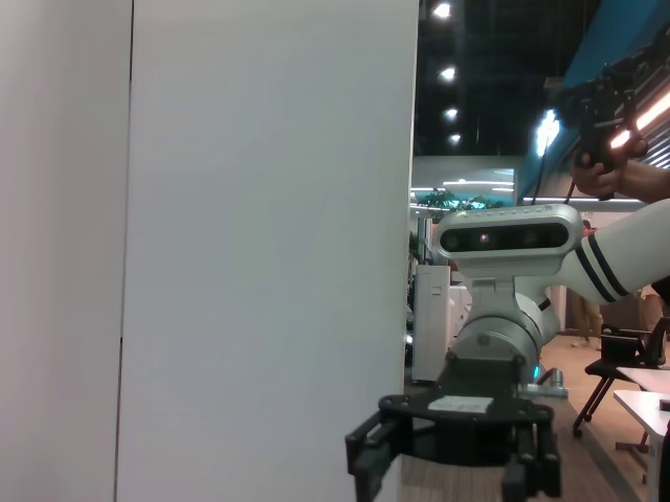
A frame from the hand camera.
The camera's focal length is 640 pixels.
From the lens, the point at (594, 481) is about 288 centimeters away.
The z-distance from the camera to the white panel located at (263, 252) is 81 centimeters.
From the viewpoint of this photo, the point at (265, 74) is 80 centimeters away.
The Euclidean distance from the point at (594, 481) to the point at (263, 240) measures 264 centimeters.
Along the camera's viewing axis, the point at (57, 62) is 76 centimeters out.
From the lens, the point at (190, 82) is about 83 centimeters away.
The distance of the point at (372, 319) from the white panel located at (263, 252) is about 16 centimeters.
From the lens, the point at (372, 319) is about 78 centimeters away.
